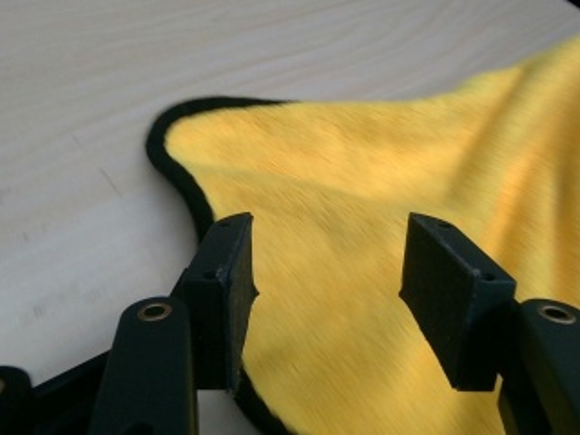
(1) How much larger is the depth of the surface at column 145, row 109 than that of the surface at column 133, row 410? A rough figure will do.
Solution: Something like 7 in.
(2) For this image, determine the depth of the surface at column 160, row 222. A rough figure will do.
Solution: 7 in from the camera.
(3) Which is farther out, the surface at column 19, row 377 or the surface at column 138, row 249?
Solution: The surface at column 138, row 249 is deeper.
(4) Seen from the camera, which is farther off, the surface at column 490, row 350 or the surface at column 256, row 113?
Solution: The more distant is the surface at column 256, row 113.
